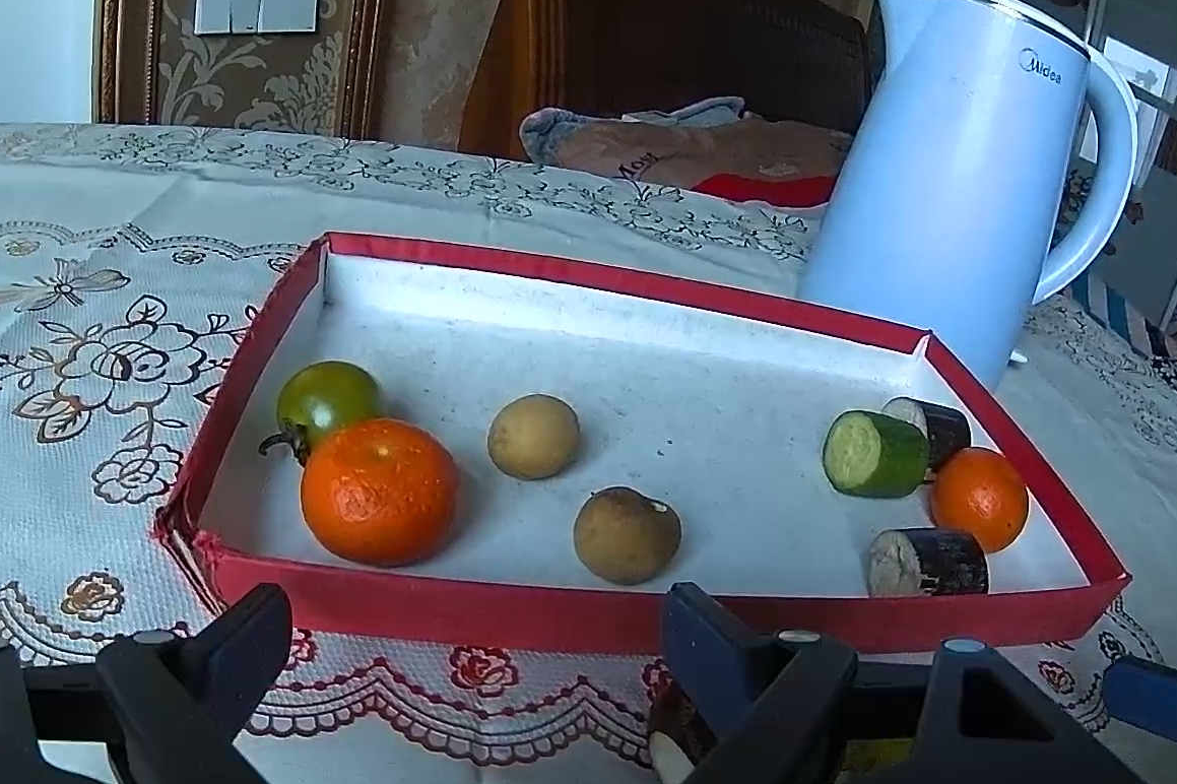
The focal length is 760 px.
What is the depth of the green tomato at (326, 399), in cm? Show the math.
Real size ≈ 3.3 cm
Opposite edges: (278, 429), (368, 374)
Size in pixels = √((368 − 278)² + (429 − 374)²) = 105 px
Distance from the camera = focal length × real size ÷ size in pixels = 760 × 3.3 ÷ 105 = 23.9 cm
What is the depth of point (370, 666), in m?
0.183
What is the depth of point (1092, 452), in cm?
35.2
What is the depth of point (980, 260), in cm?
34.8
